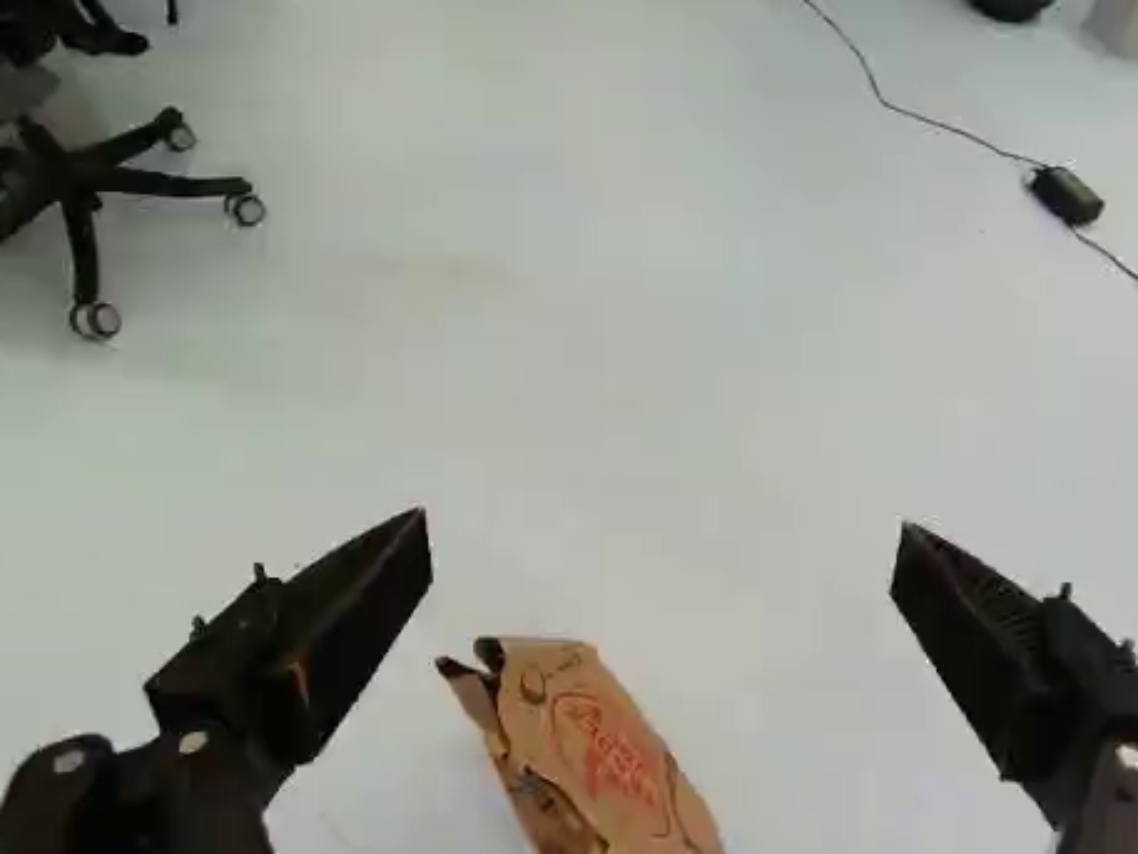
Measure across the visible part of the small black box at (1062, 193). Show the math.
Actual span ≈ 21.2 cm
Edges: (1034, 168), (1095, 223)
Span in pixels = sqrt((1095 - 1034)^2 + (223 - 168)^2) = 82 px
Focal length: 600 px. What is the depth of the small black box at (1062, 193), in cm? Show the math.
Distance = focal length * actual span / span in pixels = 600 * 21.2 / 82 = 155.1 cm
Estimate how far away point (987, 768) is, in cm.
82.8
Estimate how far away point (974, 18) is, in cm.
216.0
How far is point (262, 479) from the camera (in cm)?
101.4
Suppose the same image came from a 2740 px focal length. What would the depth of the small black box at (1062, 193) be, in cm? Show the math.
Distance = focal length * actual span / span in pixels = 2740 * 21.2 / 82 = 708.4 cm
